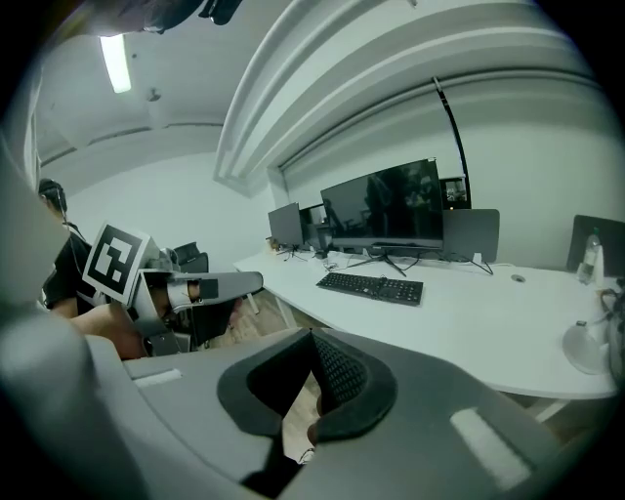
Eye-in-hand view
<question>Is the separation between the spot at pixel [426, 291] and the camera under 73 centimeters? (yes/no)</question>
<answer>Yes</answer>
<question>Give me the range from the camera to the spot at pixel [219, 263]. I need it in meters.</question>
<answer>2.015 meters</answer>
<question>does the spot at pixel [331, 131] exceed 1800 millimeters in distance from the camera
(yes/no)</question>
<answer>No</answer>
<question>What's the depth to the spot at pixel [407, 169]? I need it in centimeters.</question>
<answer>47.3 centimeters</answer>
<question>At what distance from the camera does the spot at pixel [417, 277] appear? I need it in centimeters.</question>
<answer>55.7 centimeters</answer>
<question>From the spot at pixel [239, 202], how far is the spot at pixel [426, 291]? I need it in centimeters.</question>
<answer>251.8 centimeters</answer>
